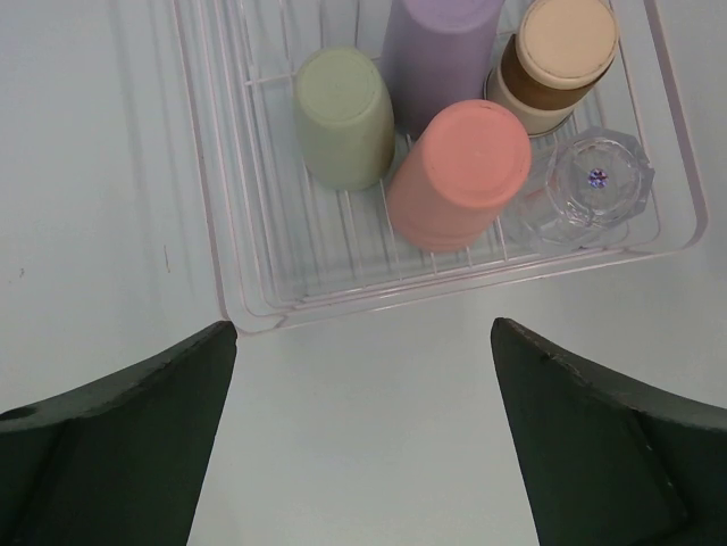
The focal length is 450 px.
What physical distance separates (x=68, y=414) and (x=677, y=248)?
0.43m

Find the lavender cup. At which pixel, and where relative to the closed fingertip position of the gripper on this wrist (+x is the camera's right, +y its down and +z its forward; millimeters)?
(437, 47), offset (43, -150, 106)

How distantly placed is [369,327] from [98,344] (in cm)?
24.7

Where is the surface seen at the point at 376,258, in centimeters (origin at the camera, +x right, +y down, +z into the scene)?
(0.8, -1.6, 38.8)

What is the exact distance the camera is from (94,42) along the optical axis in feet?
1.37

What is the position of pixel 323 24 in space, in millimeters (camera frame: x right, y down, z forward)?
(-41, -231, 404)

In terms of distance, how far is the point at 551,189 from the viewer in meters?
0.28

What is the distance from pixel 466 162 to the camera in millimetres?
237

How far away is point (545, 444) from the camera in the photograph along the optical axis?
10.5 cm

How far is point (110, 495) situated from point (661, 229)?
0.42m

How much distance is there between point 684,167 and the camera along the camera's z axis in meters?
0.38

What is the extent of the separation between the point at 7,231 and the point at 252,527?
0.35 m

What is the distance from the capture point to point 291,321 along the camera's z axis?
15.36 inches

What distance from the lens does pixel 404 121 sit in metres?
0.35

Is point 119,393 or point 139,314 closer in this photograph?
point 119,393

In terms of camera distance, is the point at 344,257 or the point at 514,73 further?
the point at 344,257

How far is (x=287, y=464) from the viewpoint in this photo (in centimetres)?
38.3

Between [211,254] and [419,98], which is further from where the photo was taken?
[211,254]
